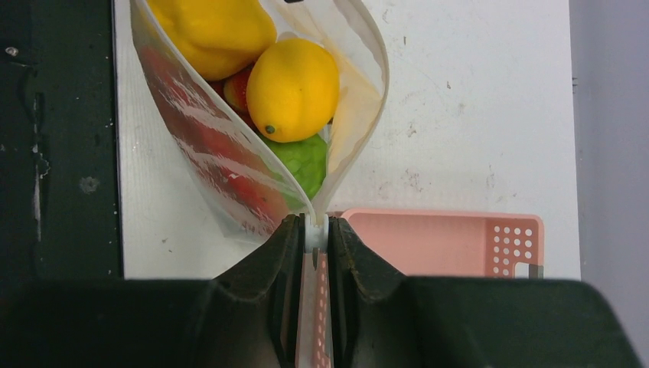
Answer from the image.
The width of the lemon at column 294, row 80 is 6cm.
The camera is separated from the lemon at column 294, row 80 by 21cm.
